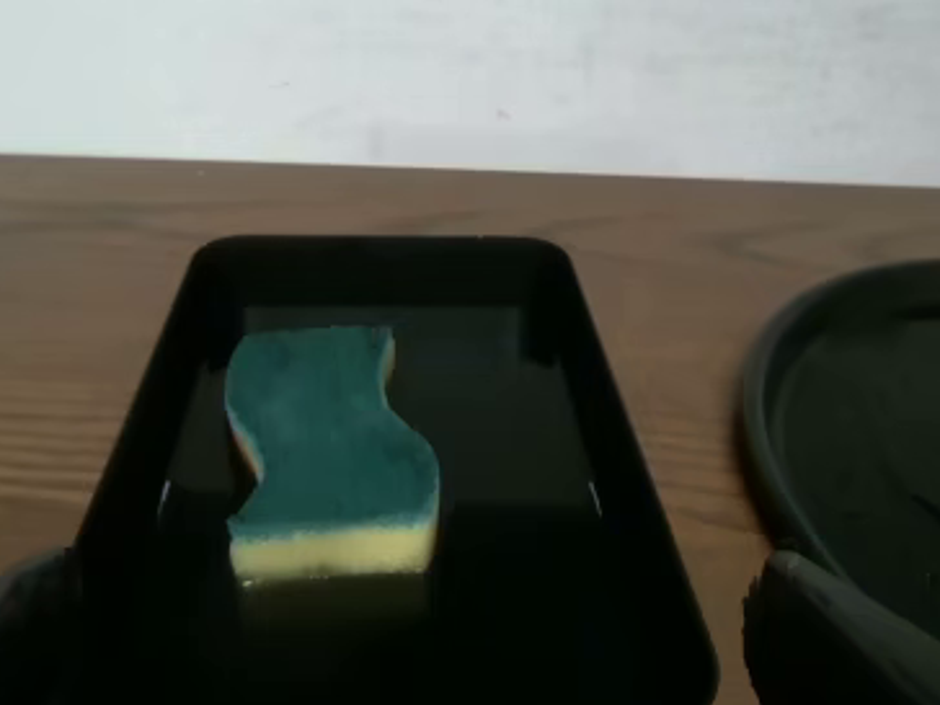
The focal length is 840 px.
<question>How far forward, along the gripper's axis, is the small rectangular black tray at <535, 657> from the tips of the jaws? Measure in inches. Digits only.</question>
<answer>4.8</answer>
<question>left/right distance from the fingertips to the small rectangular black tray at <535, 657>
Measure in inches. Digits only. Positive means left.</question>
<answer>-1.5</answer>
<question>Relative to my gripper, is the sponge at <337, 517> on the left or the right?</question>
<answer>left</answer>
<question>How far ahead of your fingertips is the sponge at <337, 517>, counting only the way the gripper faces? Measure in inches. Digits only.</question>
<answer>5.9</answer>
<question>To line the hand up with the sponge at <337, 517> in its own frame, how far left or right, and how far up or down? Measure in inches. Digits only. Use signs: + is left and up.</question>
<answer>(1.1, -4.6)</answer>
